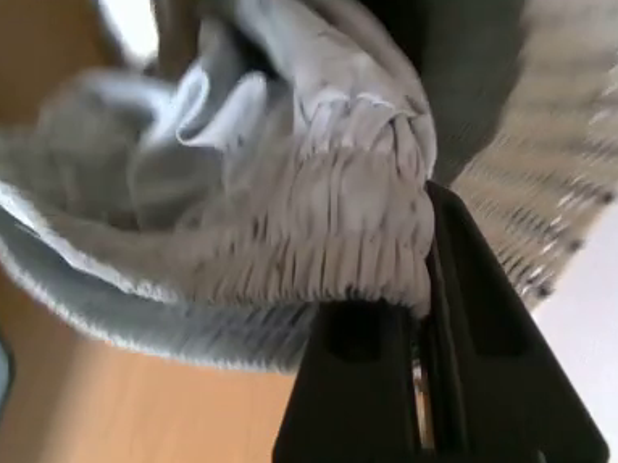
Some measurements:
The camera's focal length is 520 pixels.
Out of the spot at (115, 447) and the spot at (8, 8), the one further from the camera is the spot at (115, 447).
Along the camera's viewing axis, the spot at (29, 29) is 53.1 cm out.
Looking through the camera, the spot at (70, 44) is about 54.6 cm away.
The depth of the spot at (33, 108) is 54.7 cm.
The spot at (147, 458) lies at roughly 70.4 cm from the camera.
